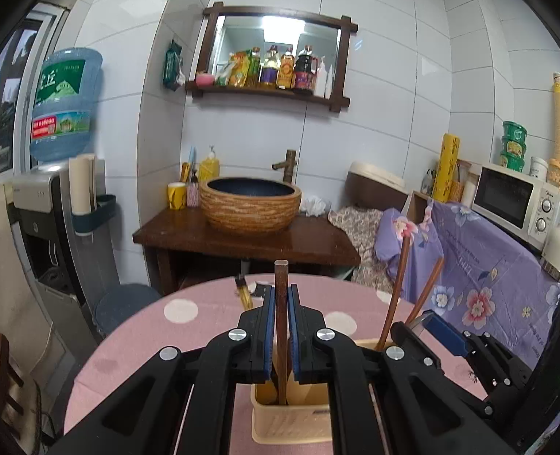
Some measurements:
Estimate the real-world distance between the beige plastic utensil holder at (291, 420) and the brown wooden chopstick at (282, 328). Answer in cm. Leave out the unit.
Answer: 11.1
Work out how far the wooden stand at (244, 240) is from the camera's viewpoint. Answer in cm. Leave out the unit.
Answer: 72.0
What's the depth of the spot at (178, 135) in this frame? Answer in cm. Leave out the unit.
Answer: 92.7
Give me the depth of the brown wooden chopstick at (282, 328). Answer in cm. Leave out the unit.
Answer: 11.5
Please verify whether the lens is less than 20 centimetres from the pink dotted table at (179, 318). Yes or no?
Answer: no
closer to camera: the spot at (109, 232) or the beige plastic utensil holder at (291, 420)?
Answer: beige plastic utensil holder at (291, 420)
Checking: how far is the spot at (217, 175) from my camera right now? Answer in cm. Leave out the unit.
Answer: 101.8
